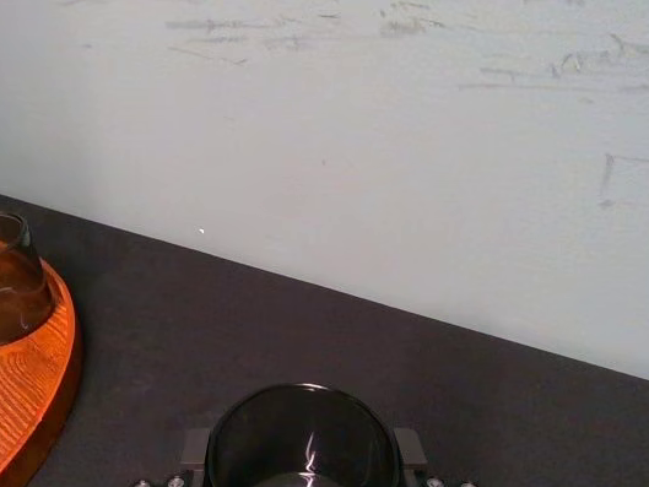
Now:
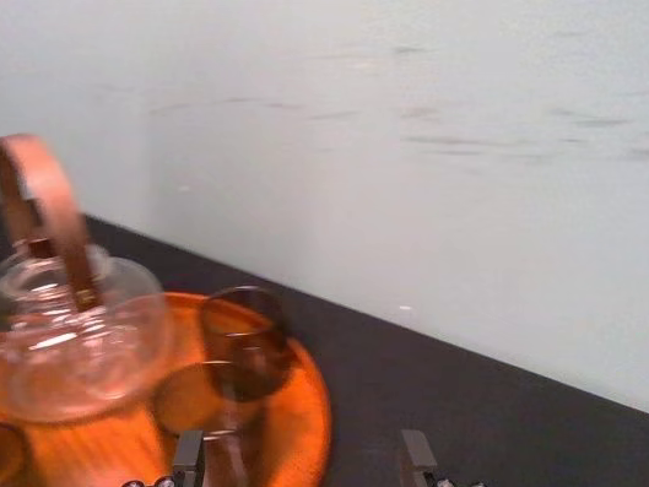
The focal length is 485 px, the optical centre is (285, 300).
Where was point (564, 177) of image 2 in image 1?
[330, 63]
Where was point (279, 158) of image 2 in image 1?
[40, 60]
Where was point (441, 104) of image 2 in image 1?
out of view
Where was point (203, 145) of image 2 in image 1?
out of view
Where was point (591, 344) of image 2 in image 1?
[378, 252]
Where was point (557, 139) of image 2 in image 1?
[318, 16]
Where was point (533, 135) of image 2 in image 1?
[294, 13]
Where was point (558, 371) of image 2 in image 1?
[353, 285]
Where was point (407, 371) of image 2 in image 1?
[194, 298]
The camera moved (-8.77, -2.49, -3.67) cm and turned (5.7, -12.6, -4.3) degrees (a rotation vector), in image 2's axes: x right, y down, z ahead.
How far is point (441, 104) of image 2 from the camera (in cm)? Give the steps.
In image 1: out of view, so can't triangulate
Depth ≈ 35.3 cm
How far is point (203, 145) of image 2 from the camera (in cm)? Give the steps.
In image 1: out of view, so can't triangulate
Depth ≈ 53.7 cm
